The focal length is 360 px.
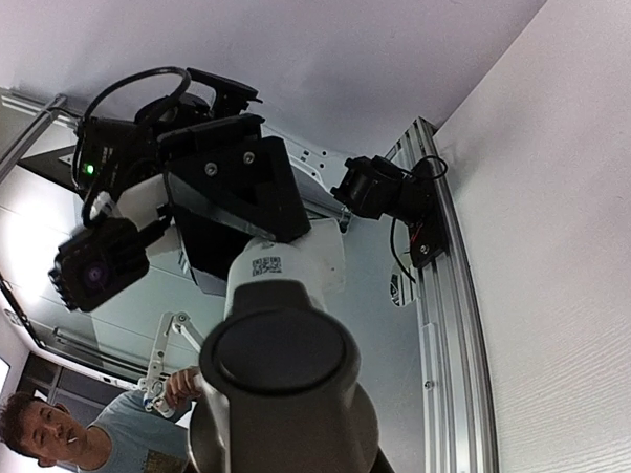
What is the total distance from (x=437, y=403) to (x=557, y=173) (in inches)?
11.97

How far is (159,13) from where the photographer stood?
1.637 feet

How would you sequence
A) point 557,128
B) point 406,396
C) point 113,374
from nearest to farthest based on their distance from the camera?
point 557,128
point 406,396
point 113,374

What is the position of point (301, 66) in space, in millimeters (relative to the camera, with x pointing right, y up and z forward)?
(-23, 295, 581)

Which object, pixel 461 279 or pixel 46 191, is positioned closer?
pixel 461 279

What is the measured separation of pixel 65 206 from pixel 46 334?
2428mm

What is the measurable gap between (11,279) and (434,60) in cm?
321.7

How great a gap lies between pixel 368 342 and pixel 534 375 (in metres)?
0.323

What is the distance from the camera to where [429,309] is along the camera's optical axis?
47.6 centimetres

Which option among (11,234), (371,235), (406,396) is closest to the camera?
(406,396)

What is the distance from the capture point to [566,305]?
0.291 metres

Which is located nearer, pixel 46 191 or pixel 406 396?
pixel 406 396

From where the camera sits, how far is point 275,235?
0.469 ft

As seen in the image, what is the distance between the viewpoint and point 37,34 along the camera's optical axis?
1.620ft

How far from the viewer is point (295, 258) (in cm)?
13.7

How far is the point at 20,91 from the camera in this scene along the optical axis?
0.597m

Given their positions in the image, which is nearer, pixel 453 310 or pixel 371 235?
pixel 453 310

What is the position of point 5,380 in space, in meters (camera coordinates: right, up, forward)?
(-3.577, -1.669, 2.868)

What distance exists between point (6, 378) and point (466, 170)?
4.820 m

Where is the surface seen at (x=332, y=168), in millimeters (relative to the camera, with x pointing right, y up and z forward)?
(25, 96, 504)

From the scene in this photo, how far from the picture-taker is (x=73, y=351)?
3.169 meters

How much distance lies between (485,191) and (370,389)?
0.344 metres

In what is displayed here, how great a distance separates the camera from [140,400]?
101.3 centimetres
